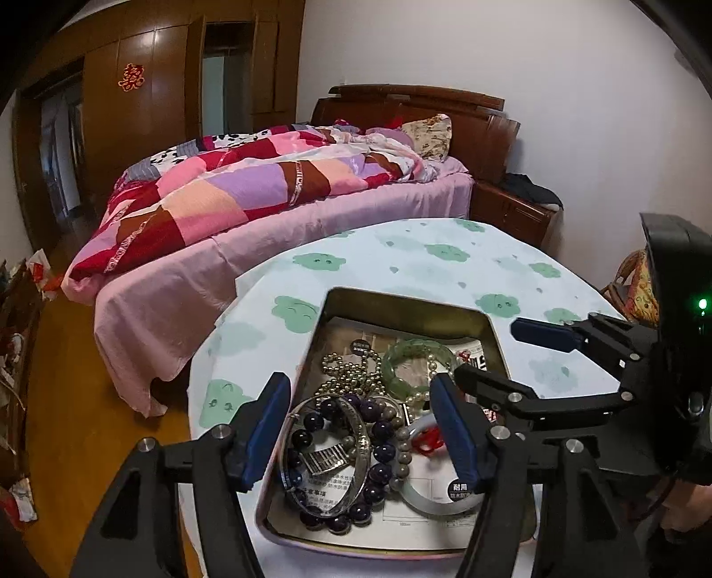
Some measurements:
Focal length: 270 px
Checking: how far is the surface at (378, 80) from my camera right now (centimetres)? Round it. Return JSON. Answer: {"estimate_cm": 185}
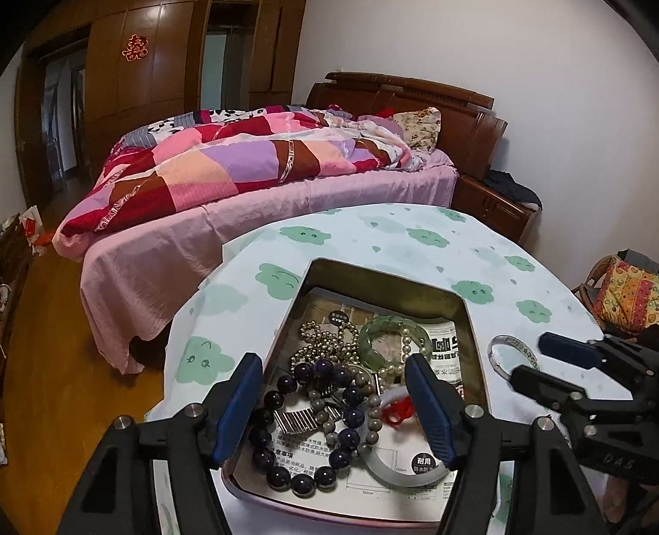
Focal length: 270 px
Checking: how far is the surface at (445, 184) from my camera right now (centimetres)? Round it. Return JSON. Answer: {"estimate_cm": 142}
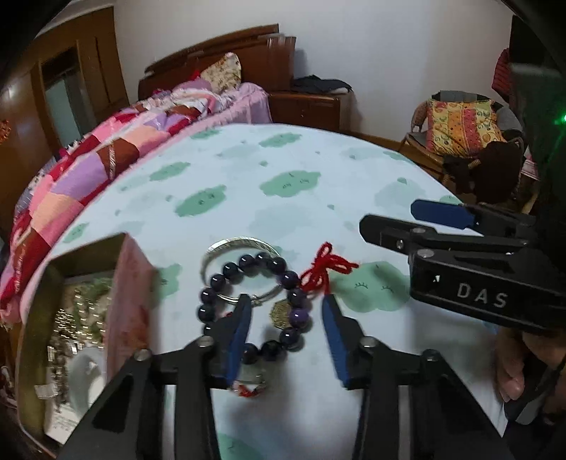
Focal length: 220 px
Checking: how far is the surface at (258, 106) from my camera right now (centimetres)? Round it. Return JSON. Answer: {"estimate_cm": 124}
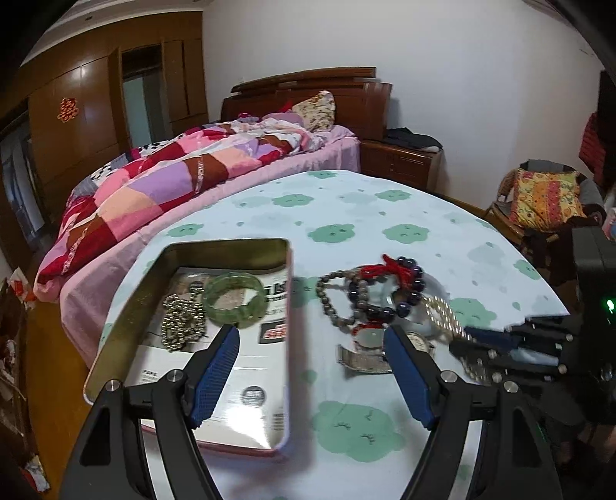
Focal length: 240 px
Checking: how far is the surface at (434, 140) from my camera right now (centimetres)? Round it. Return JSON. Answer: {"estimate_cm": 137}
